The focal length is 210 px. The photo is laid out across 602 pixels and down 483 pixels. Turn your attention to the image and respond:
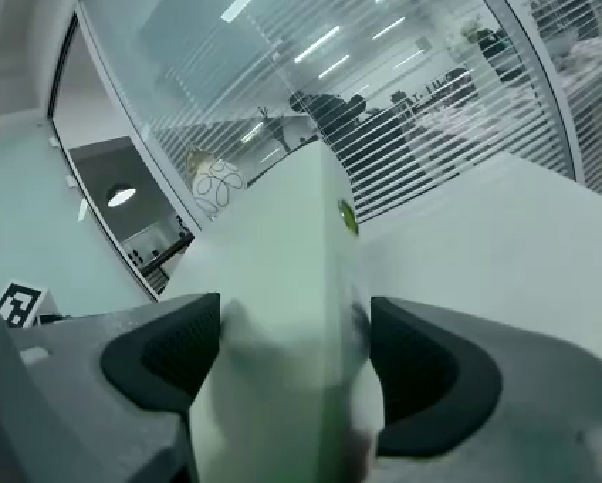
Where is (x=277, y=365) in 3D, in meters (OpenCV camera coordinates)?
(-0.008, 0.044, 0.073)

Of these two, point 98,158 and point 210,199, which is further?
point 98,158

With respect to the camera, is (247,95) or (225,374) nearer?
(225,374)

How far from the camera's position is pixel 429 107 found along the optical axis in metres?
0.349

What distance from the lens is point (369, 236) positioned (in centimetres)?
44.0

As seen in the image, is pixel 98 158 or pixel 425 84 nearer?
pixel 425 84

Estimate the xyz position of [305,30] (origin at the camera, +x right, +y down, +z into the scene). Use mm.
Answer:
(13, -450, 326)

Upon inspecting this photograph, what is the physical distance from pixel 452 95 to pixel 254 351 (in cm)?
52.6

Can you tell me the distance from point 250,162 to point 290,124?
0.155 metres

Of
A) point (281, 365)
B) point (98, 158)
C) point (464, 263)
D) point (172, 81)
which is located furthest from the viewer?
point (98, 158)

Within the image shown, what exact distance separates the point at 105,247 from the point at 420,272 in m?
1.652

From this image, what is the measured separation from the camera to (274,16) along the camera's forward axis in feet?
1.042

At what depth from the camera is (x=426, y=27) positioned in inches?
10.20

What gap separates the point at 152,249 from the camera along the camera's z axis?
14.391 feet

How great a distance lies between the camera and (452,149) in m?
0.379

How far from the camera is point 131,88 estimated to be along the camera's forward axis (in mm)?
509

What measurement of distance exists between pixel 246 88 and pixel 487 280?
23.31 inches

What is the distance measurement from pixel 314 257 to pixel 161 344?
0.201ft

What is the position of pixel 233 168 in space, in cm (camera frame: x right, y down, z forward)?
(-15.3, -16.1, 44.9)

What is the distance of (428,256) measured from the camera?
0.951 ft

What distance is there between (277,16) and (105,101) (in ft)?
7.044

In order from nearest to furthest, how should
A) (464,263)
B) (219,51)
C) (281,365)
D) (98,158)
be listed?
(281,365) → (464,263) → (219,51) → (98,158)

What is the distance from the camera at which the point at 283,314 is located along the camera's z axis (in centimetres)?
8.4
